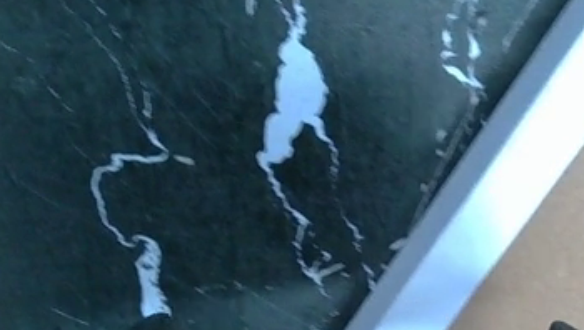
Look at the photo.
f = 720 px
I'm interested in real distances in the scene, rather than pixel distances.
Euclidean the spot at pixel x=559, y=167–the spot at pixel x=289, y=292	2.8 inches.
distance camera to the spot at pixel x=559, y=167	6.1 inches.
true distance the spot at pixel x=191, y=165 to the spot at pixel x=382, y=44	2.0 inches.
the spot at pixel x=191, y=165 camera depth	6.4 inches.
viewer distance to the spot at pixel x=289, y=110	6.3 inches.
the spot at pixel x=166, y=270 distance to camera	6.8 inches.
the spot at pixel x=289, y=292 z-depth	6.9 inches.
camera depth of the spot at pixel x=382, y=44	6.2 inches.
